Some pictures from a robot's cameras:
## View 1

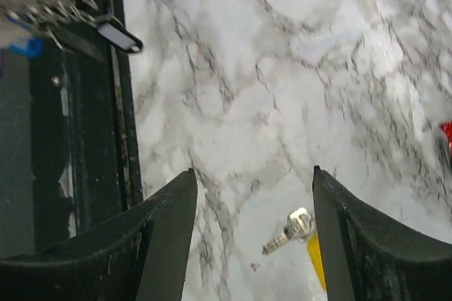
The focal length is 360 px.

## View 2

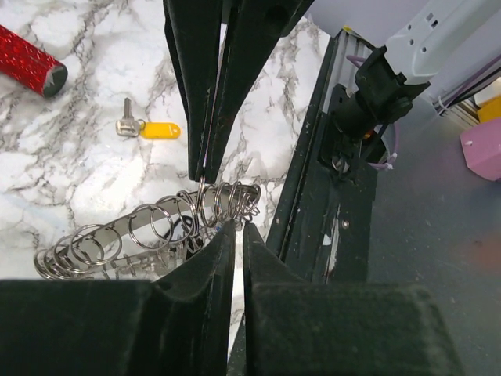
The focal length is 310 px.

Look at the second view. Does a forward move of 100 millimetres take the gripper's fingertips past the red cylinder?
No.
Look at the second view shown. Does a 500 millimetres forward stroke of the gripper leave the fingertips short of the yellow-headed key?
No.
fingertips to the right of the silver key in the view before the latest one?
No.
